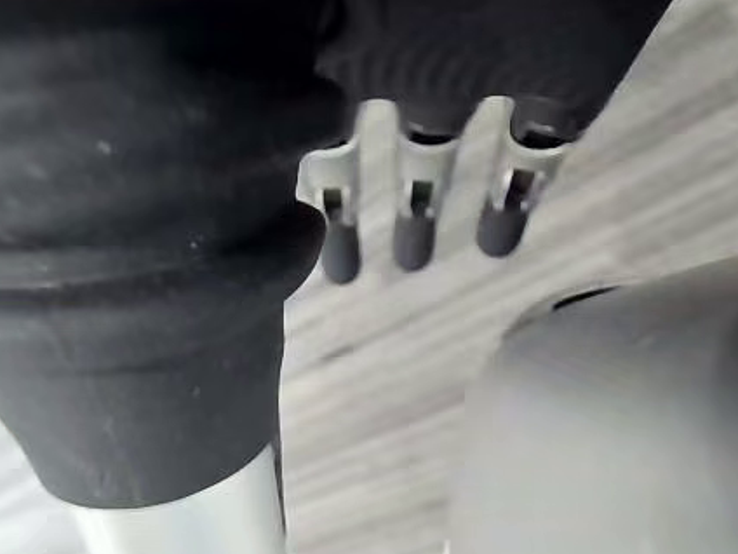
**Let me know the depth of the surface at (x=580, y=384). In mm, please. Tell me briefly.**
The camera is 129 mm from the surface at (x=580, y=384).

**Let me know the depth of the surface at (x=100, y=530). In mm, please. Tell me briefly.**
The camera is 62 mm from the surface at (x=100, y=530).

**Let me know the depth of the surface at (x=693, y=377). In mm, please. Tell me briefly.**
The camera is 105 mm from the surface at (x=693, y=377).

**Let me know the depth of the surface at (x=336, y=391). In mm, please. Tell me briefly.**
The camera is 680 mm from the surface at (x=336, y=391).

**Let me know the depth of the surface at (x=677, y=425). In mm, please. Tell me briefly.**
The camera is 101 mm from the surface at (x=677, y=425).

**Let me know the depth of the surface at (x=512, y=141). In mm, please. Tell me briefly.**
The camera is 126 mm from the surface at (x=512, y=141).

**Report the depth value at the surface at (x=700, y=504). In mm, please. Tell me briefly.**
I'd estimate 90 mm.

